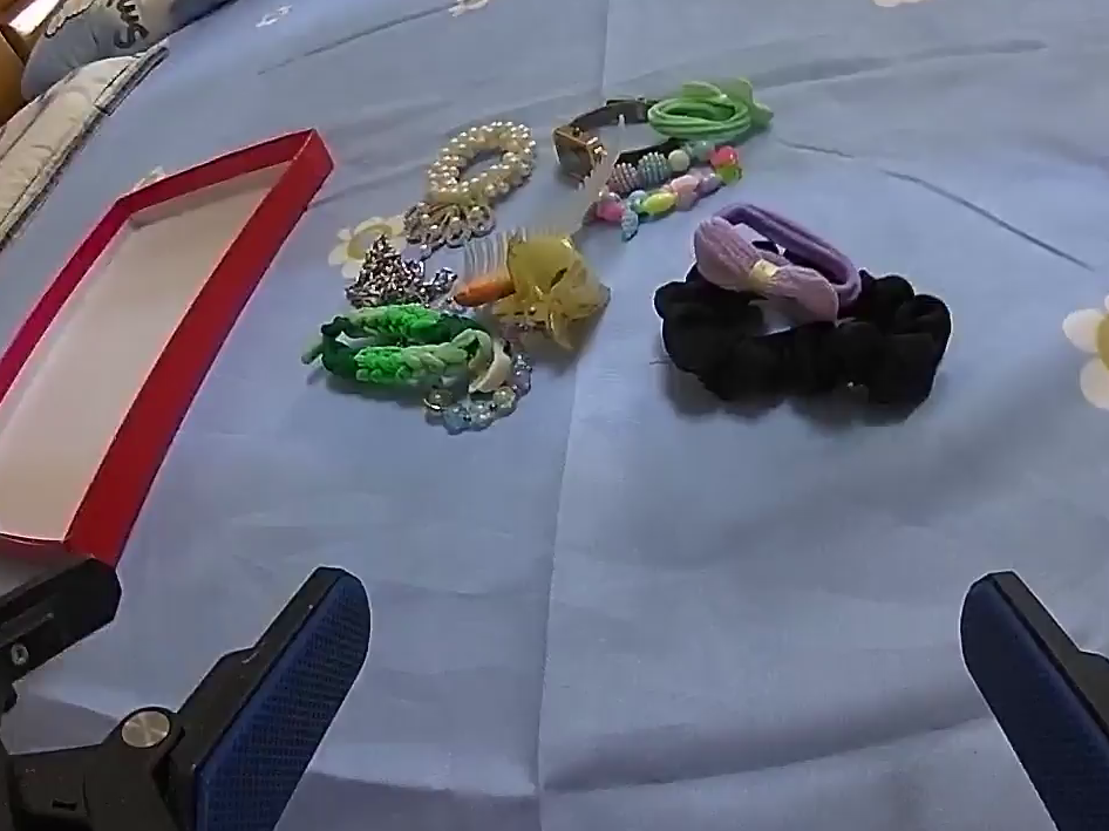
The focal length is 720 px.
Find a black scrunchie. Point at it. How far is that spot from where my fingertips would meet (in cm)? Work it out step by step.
Where the fingertips would meet: pixel (665, 568), depth ≈ 12.9 cm
Black scrunchie: pixel (882, 344), depth ≈ 19.4 cm
Ahead = object depth − fingertip depth = 19.4 − 12.9 = 6.5 cm
Right of the fingertips ≈ 6.0 cm
Down from the fingertips ≈ -4.3 cm
Total distance = √(ahead² + right² + down²) = √(6.5² + 6.0² + (-4.3)²) = 9.8 cm
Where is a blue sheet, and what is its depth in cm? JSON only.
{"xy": [667, 788], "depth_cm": 14.7}
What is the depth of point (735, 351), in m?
0.209
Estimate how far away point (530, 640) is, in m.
0.178
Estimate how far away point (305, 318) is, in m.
0.304
